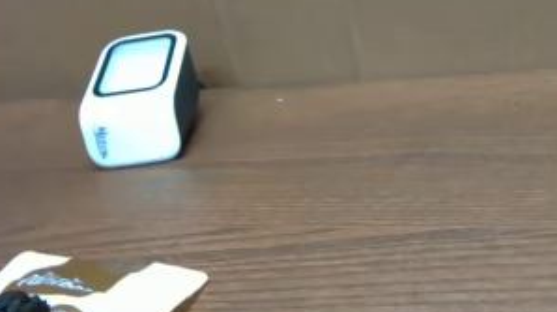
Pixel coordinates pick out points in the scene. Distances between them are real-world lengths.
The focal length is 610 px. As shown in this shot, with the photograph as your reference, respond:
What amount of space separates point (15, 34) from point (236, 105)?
32.5 cm

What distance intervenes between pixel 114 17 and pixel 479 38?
0.416 meters

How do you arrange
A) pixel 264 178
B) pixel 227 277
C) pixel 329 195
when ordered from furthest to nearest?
1. pixel 264 178
2. pixel 329 195
3. pixel 227 277

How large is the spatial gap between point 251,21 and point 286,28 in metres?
0.041

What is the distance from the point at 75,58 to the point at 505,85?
0.516 meters

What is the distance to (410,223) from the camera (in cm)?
41.7

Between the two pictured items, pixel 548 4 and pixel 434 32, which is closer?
pixel 548 4

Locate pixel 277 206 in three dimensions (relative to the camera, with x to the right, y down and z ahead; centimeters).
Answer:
(0.1, 3.8, 47.1)

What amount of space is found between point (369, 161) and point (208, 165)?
0.481 ft

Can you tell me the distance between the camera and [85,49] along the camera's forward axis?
2.501 feet

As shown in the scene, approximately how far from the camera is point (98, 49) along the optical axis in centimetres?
75.5

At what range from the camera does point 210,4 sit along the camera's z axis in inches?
26.26

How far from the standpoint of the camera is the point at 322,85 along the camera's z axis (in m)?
0.657

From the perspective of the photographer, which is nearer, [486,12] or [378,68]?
[486,12]

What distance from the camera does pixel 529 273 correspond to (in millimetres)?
348

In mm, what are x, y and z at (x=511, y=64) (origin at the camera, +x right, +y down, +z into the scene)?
(235, -92, 582)

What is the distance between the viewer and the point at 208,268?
1.402ft

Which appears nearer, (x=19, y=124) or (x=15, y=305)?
(x=15, y=305)

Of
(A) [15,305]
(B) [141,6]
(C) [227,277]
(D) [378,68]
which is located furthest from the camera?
(B) [141,6]

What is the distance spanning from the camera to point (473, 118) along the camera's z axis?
0.522 metres

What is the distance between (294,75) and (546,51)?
270mm

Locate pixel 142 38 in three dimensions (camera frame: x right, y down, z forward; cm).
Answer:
(-13.4, -11.9, 62.3)

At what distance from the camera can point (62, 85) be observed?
80.8cm
